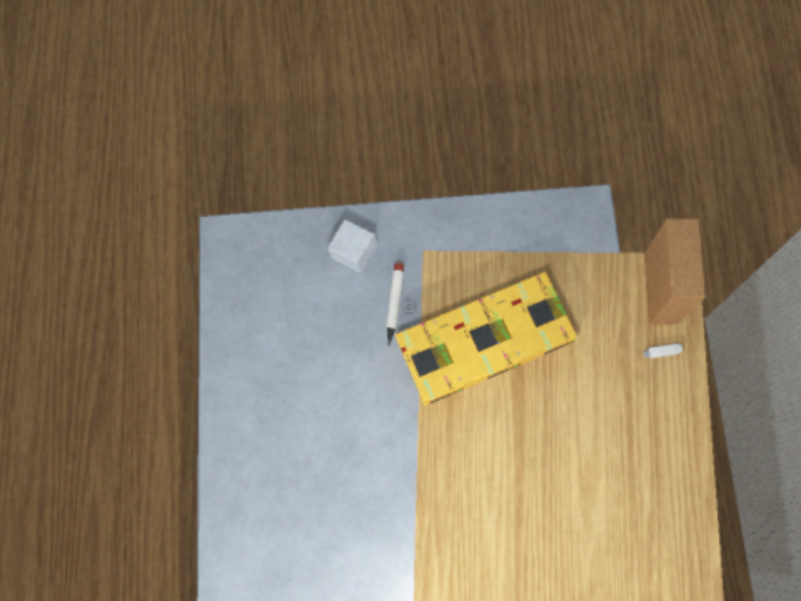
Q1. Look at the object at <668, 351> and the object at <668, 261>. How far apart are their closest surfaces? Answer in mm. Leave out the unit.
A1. 24

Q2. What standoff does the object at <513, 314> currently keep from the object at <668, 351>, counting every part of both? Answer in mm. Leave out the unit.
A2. 79

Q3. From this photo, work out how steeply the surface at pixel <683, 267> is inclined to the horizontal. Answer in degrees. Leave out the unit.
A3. 0

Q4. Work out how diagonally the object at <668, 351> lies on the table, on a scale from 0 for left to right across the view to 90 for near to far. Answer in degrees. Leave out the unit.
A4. 8

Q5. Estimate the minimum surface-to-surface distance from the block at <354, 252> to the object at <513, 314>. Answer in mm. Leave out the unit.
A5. 93

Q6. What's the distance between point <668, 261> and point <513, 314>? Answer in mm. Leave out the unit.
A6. 181

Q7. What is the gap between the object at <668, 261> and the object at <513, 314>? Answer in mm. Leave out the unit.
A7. 90

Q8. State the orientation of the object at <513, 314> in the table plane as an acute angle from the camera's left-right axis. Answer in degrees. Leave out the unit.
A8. 22

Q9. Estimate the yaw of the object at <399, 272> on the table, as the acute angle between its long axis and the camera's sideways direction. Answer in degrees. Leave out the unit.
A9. 83

